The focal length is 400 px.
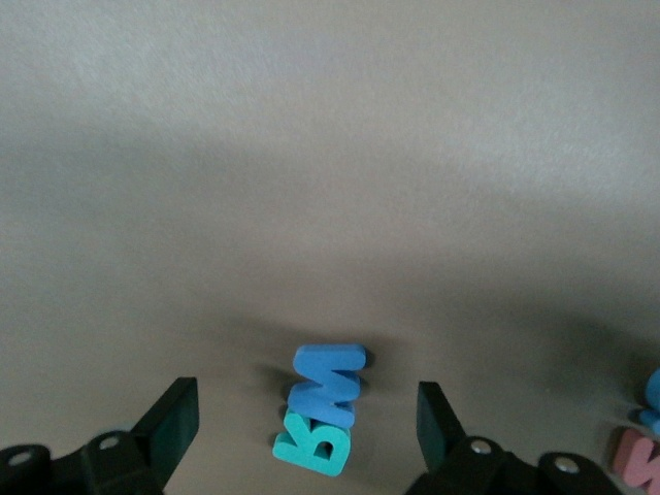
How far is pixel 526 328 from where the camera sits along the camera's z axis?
0.178m

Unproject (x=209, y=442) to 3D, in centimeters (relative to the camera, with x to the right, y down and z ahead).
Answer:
(-6.0, 9.2, 19.2)

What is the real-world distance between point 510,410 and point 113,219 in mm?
199

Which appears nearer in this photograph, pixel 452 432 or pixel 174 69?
pixel 452 432

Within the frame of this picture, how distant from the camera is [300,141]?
164 millimetres

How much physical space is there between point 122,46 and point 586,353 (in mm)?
238

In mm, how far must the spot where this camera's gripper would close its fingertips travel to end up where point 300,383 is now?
21

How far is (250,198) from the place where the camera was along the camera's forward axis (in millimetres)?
169

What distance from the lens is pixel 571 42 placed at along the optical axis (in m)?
0.155

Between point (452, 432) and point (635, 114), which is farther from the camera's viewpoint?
point (635, 114)

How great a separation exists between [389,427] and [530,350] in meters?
0.074

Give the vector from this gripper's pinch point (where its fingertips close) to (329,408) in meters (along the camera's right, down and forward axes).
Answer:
(0.009, 0.009, 0.017)

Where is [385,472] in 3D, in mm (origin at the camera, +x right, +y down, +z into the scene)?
(25, 108, 193)

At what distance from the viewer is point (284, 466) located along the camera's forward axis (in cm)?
19.4

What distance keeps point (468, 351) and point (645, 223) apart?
92 mm

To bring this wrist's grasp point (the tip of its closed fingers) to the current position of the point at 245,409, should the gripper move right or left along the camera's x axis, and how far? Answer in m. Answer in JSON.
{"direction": "left", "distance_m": 0.031}

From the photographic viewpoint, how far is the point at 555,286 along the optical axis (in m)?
0.174

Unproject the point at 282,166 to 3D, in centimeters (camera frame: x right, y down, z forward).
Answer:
(-2.1, -3.6, 16.6)

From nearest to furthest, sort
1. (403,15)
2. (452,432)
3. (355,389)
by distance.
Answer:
(452,432), (403,15), (355,389)

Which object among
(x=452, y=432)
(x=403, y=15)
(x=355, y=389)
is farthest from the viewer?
(x=355, y=389)

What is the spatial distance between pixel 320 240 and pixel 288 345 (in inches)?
2.00

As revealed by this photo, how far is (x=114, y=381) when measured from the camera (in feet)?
0.611

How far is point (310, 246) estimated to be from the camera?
0.173 metres

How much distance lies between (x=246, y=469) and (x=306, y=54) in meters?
0.191

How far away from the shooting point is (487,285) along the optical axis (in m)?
0.175

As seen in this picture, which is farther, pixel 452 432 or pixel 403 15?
pixel 403 15

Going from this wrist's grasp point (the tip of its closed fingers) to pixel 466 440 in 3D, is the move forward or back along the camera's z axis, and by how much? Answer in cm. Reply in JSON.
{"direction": "back", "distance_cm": 5.4}
